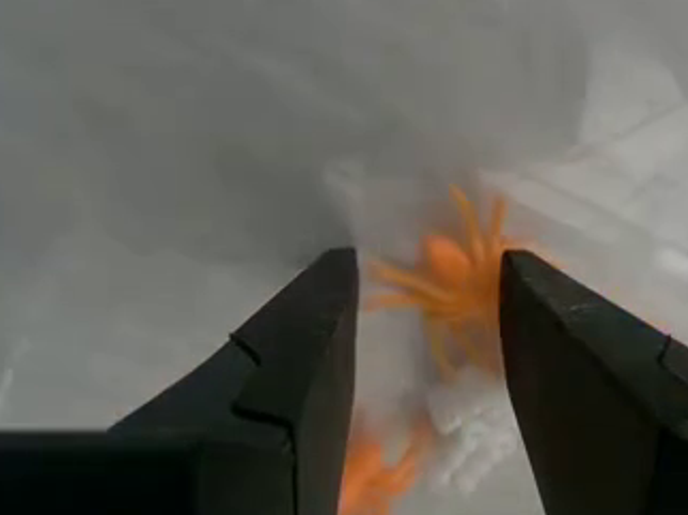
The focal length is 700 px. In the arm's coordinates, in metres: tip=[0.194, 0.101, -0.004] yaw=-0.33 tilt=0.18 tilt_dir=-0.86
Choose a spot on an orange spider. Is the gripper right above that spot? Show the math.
Orange spider: at (449, 289)
Spot straight below the gripper: (442, 284)
Error right in the image ≈ 0.001 m
Error up in the image ≈ -0.001 m
Image right, in the arm's axes = (cos(yaw), sin(yaw)) = (cos(-0.33), sin(-0.33)) = (0.946, -0.324)
Image up, in the arm's axes = (-sin(yaw), cos(yaw)) = (0.324, 0.946)
Move = error right × image right + error up × image up = 0.001 × (0.946, -0.324) + (-0.001) × (0.324, 0.946) = (0.001, -0.001) m
Goal = tip + move = (0.194, 0.101) + (0.001, -0.001) = (0.195, 0.100) m
Distance to move = √(0.001² + (-0.001)²) = 0.001 m
Lined up (within 0.02 m)? 0.001 < 0.02, so yes
